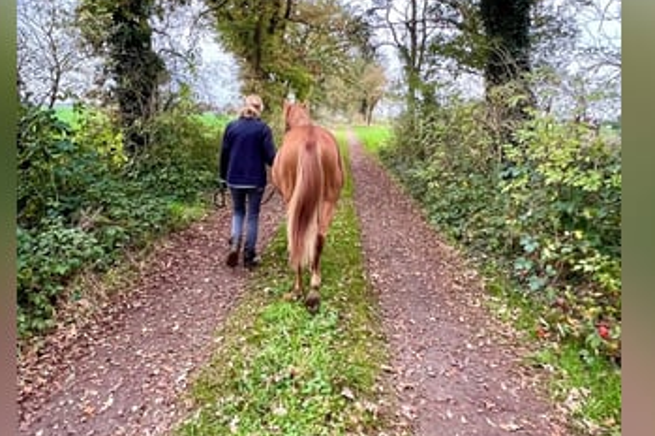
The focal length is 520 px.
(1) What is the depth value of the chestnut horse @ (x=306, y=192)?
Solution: 4.68 m
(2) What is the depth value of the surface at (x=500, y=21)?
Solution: 6.62 m
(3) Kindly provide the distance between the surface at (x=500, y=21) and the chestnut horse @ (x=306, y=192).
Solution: 3.76 m
